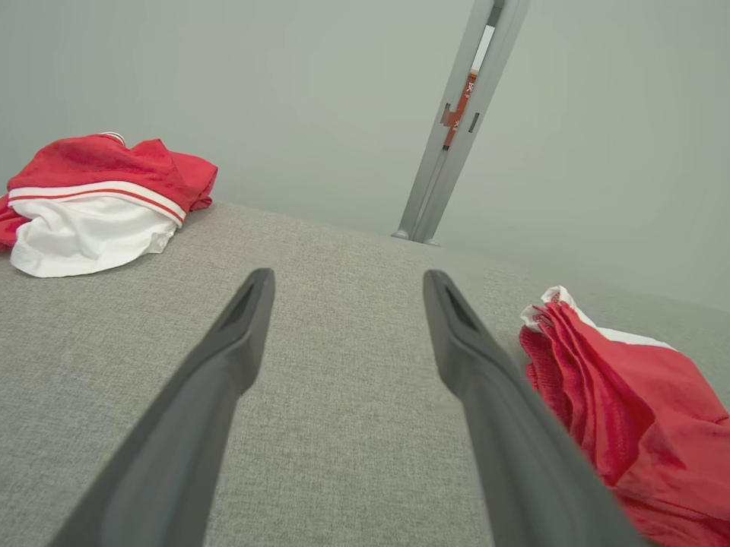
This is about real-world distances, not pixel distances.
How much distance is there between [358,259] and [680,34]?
2.268ft

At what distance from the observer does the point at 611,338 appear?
30.8 centimetres

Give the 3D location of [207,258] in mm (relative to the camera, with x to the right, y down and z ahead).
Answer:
(-140, -13, 322)

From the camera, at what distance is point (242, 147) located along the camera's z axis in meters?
0.683

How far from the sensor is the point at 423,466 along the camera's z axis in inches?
8.61

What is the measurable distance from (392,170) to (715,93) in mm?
589

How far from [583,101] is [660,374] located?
572 millimetres

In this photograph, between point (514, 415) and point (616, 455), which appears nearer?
point (514, 415)

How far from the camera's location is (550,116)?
67.5 centimetres

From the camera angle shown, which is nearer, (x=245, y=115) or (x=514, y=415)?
(x=514, y=415)

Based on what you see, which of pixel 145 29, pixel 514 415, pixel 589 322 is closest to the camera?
pixel 514 415

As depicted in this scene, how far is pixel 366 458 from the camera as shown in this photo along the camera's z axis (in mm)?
213

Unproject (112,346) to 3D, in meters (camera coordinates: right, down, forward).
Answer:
(-0.161, 0.047, 0.225)

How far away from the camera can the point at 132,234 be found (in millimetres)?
302

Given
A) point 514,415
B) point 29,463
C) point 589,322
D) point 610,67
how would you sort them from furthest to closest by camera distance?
point 610,67, point 589,322, point 29,463, point 514,415

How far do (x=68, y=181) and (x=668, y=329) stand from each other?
644 mm

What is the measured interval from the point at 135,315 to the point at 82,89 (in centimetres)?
61.8

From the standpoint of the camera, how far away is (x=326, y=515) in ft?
0.608

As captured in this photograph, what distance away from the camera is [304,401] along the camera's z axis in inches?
9.06

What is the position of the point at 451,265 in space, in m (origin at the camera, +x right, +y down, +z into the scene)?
(0.099, -0.010, 0.438)

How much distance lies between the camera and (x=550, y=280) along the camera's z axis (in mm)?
478

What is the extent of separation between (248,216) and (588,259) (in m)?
0.754

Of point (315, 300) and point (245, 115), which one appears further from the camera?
point (245, 115)
